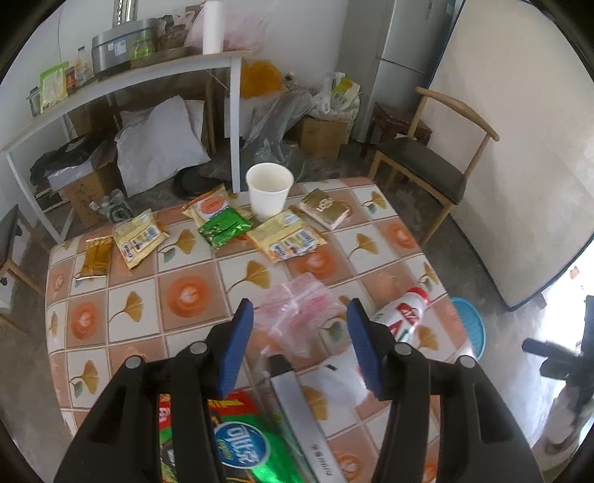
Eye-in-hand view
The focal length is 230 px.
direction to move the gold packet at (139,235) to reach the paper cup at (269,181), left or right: right
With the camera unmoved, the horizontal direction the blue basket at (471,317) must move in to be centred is left.
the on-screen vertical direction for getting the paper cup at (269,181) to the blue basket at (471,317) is down
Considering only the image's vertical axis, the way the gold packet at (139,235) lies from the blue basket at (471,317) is up.
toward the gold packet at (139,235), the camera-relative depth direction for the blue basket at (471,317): closer
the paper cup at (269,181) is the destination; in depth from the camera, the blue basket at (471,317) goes closer
